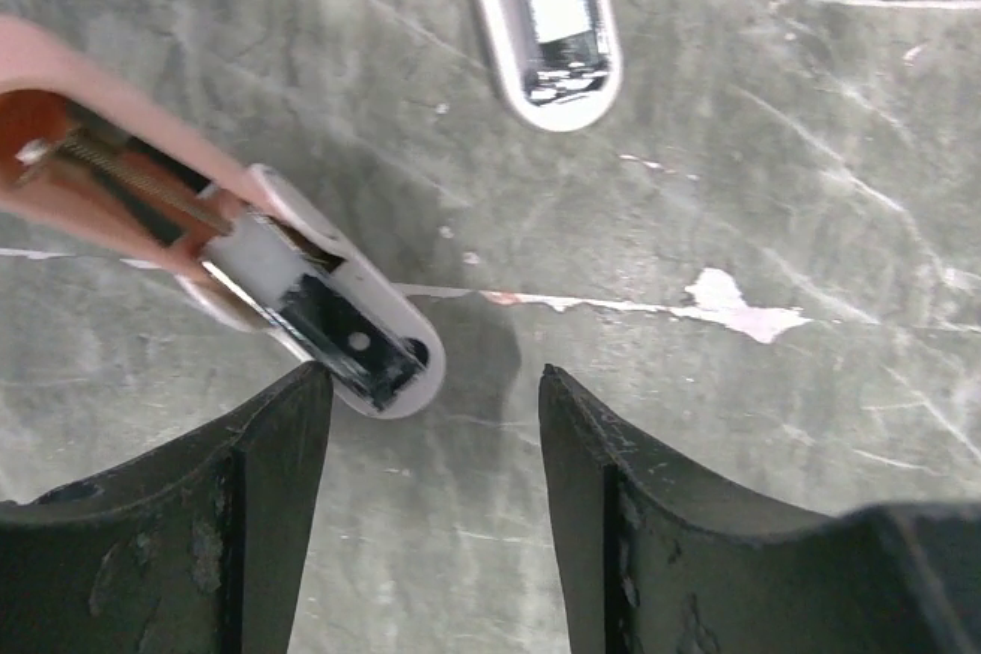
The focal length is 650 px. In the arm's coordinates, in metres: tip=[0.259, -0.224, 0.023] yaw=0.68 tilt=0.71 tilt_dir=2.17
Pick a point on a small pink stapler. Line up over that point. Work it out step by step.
Small pink stapler: pixel (53, 145)
Spot straight below the gripper: (431, 367)
Gap right in the image ≈ -0.055 m
Gap up in the image ≈ 0.048 m
Image right, in the arm's axes = (cos(yaw), sin(yaw)) = (cos(0.68), sin(0.68)) = (0.778, 0.629)
Image up, in the arm's axes = (-sin(yaw), cos(yaw)) = (-0.629, 0.778)
Move = gap right * image right + gap up * image up = -0.055 * (0.778, 0.629) + 0.048 * (-0.629, 0.778) = (-0.073, 0.003) m
New position = tip + move = (0.259, -0.224) + (-0.073, 0.003) = (0.186, -0.221) m
Length of the move = sqrt((-0.073)^2 + 0.003^2) = 0.073 m
Lined up before moving (within 0.02 m)? 0.073 >= 0.02, so no
